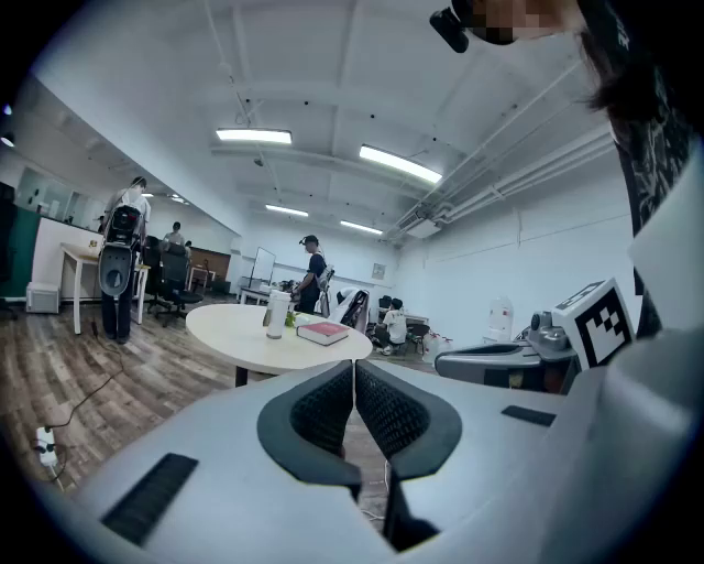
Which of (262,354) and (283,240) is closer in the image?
(262,354)

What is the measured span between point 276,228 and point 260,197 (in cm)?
128.3

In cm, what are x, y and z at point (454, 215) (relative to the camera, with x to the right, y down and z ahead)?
(200.7, -127.5, 284.5)

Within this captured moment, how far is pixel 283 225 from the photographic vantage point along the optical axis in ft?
17.956

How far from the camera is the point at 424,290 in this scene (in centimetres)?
417.5

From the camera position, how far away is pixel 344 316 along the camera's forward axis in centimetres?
144.8

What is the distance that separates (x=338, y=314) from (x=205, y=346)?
1142 mm

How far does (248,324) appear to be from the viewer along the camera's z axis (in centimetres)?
74.6

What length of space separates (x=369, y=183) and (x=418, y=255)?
256.3 cm

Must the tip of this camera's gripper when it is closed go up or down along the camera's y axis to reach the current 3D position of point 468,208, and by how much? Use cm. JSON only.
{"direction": "up", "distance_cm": 133.2}

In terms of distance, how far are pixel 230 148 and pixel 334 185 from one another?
256.4cm

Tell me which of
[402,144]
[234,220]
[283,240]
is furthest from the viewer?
[283,240]

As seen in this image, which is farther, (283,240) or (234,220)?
(283,240)

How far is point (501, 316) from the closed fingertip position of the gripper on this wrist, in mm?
2720

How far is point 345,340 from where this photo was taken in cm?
86.5

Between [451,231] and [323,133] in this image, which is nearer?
[323,133]

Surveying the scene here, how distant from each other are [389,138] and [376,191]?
149.3cm

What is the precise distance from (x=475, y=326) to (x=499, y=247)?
54.96 inches

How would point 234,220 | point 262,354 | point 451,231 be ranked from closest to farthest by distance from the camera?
1. point 262,354
2. point 451,231
3. point 234,220

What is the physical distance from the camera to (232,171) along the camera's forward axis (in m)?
3.397

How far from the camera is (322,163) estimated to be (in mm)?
3011

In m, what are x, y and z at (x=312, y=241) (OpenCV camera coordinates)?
(-0.606, -0.598, 2.502)

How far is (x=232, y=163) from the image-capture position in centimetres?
311.2

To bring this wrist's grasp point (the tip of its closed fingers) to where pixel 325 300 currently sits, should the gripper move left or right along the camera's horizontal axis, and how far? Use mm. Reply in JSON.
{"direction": "left", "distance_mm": 416}

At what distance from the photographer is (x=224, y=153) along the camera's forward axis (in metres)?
2.629

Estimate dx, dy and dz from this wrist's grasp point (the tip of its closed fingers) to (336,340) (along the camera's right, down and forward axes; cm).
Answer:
(-9.0, 25.3, 70.4)

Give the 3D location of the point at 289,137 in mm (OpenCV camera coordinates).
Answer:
(-839, -1931, 1758)
